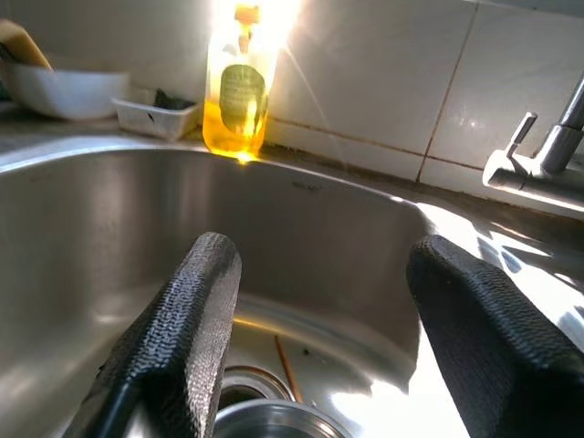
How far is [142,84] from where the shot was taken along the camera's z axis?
0.475 metres

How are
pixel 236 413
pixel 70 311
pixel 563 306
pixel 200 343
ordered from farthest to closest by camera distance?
pixel 70 311 > pixel 236 413 > pixel 563 306 > pixel 200 343

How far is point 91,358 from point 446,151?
42.8 cm

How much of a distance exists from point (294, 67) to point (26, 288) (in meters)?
0.342

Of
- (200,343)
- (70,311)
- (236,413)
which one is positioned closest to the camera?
(200,343)

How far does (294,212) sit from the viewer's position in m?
0.417

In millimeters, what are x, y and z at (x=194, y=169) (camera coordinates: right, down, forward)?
(-106, -50, 407)

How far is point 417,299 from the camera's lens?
0.323ft

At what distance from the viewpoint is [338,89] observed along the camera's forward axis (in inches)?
16.42

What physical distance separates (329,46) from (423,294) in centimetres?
37.1

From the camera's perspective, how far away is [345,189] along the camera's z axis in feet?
1.303

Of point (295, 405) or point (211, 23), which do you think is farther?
point (211, 23)

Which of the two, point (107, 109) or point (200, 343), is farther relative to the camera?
point (107, 109)

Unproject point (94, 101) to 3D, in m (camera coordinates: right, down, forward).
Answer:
(-0.215, -0.124, 0.404)

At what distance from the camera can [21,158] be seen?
305 mm

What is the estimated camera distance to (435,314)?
0.286ft

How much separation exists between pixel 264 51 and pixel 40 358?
359mm

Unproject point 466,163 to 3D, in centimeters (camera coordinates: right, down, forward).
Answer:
(19.5, -5.7, 41.1)

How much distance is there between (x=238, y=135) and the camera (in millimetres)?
399

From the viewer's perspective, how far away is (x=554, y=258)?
0.320 m

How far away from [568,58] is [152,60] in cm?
45.1

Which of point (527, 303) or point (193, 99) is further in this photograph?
point (193, 99)

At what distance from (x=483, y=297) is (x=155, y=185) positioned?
37.5cm
